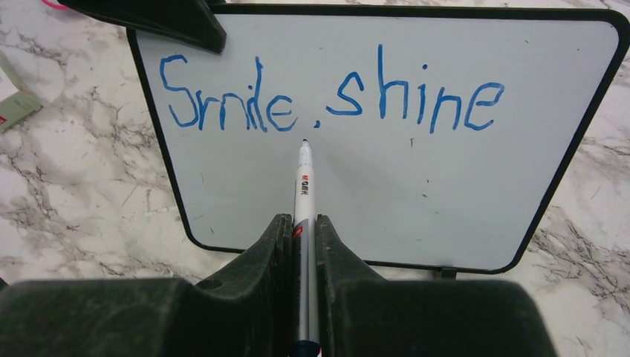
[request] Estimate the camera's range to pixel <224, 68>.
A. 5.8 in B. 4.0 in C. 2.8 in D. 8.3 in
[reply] D. 8.3 in
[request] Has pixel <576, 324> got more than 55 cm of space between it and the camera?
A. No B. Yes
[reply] A. No
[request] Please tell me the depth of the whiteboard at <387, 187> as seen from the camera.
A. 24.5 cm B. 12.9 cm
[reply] A. 24.5 cm
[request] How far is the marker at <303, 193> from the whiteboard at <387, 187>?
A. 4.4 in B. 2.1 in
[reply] A. 4.4 in
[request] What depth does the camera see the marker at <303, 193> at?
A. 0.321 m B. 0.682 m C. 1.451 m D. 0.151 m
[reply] D. 0.151 m
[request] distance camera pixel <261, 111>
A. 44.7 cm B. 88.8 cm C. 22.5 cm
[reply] C. 22.5 cm
